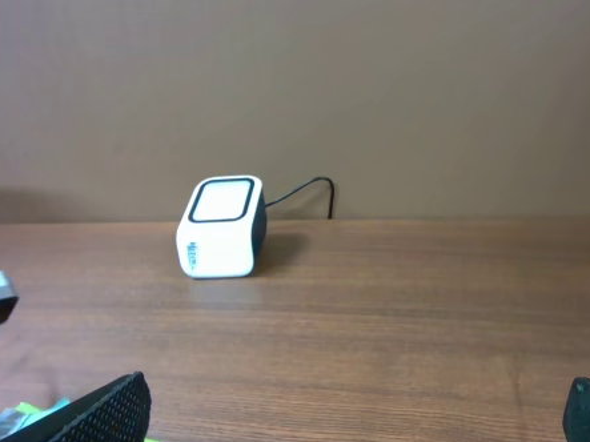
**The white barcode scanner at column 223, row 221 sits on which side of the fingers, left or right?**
left

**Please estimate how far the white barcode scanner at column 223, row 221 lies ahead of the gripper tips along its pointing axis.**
386 millimetres

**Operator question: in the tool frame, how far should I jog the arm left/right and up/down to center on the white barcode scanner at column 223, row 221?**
left by 156 millimetres, then down by 117 millimetres

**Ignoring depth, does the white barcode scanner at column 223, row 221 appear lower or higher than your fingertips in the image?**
higher

